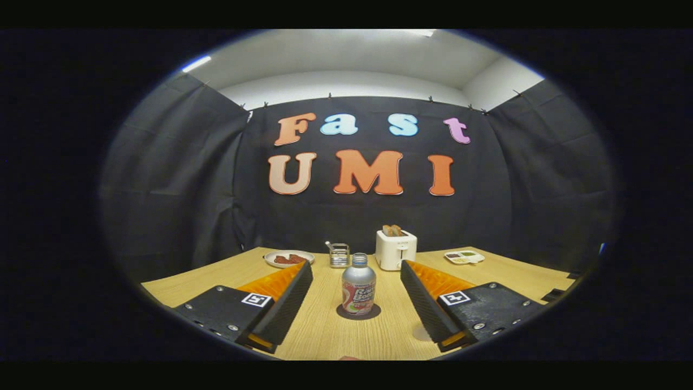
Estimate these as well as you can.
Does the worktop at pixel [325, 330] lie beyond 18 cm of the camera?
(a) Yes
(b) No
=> (a) Yes
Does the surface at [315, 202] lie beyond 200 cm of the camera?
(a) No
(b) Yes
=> (a) No
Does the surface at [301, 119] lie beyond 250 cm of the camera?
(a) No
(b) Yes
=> (a) No
